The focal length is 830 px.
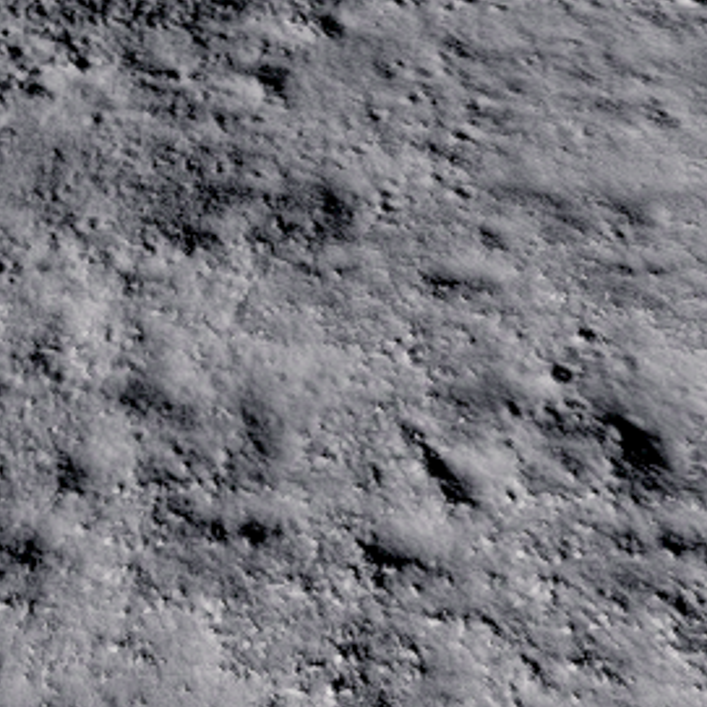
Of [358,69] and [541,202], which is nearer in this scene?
[541,202]

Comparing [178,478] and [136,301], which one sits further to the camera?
[136,301]

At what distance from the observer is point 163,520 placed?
891 centimetres

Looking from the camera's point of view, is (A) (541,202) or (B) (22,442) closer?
(B) (22,442)

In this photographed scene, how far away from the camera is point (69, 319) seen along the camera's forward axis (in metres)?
11.6

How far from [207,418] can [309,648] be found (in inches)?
127

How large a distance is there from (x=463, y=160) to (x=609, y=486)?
20.9ft

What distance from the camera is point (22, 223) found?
1340 centimetres

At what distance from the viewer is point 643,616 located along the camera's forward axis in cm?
696

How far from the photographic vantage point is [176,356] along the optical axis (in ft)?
35.2

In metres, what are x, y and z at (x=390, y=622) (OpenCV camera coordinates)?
(0.36, 2.44, 7.50)

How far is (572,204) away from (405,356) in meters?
3.57

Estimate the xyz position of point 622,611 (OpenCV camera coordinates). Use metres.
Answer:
(2.41, 2.32, 7.04)

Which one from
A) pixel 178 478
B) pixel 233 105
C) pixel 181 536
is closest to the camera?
pixel 181 536

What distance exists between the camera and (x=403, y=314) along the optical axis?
10.5 meters

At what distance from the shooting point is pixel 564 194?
38.3 feet

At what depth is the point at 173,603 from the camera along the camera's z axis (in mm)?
8154

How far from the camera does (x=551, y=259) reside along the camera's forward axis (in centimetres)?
1073

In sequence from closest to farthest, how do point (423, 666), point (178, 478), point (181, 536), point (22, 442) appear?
point (423, 666)
point (181, 536)
point (178, 478)
point (22, 442)

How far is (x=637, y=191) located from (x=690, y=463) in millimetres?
4869

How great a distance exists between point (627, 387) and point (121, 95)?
1087cm

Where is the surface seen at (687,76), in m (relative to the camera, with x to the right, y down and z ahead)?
(5.60, -4.62, 13.40)

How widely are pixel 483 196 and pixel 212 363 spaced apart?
4484 millimetres
